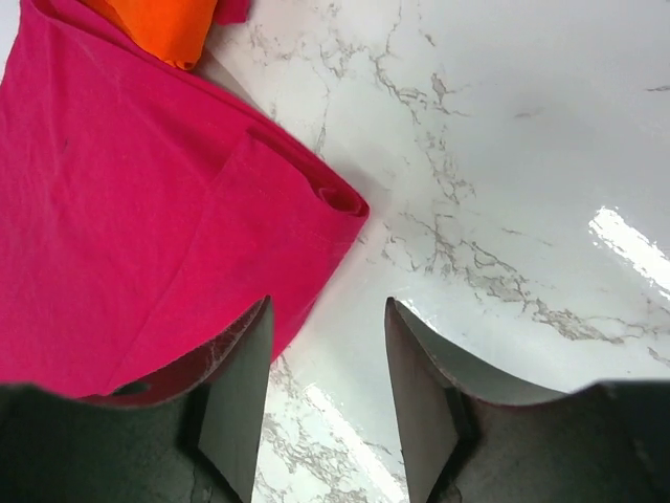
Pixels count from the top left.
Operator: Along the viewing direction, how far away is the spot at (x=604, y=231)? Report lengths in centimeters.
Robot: 16.5 centimeters
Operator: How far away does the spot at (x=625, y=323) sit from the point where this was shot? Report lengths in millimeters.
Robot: 166 millimeters
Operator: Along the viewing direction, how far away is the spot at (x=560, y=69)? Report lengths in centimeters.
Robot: 16.4 centimeters
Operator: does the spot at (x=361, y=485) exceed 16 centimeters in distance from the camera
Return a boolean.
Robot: true
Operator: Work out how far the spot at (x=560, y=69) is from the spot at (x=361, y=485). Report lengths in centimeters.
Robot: 23.5 centimeters
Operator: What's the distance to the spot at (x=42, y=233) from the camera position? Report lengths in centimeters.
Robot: 34.5 centimeters
